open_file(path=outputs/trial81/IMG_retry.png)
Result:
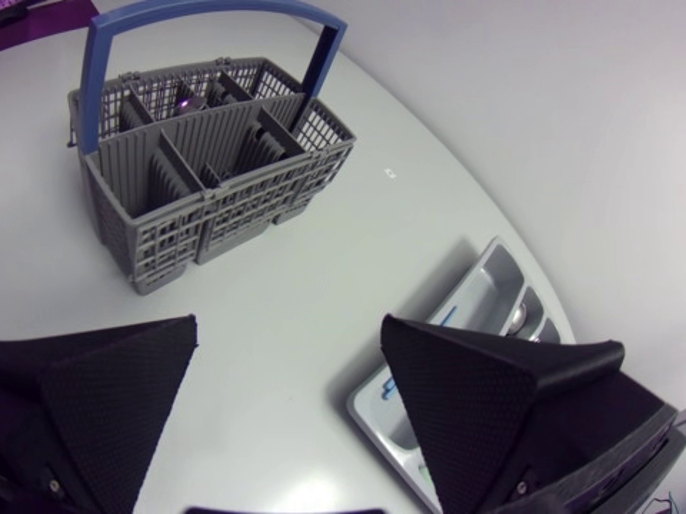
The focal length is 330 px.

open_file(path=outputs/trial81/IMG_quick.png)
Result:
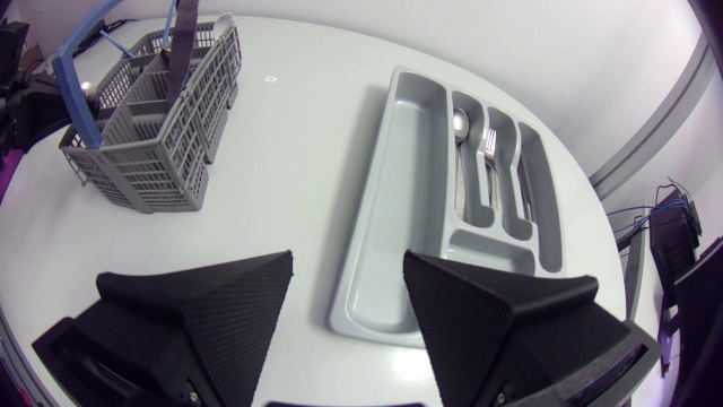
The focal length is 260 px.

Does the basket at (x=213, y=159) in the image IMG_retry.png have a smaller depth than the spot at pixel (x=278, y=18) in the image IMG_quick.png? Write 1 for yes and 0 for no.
1
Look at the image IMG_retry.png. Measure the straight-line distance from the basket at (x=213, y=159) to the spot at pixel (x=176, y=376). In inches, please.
roughly 9.4 in
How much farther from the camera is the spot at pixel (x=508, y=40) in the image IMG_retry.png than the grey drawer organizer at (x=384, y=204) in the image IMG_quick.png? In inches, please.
8.2 in
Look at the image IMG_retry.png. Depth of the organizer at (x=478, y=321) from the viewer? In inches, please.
roughly 17.0 in
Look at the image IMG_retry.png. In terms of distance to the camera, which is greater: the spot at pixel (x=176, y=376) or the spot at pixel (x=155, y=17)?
the spot at pixel (x=155, y=17)
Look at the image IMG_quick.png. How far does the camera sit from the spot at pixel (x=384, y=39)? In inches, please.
roughly 21.4 in
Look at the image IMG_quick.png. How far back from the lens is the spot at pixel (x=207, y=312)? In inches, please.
roughly 1.9 in
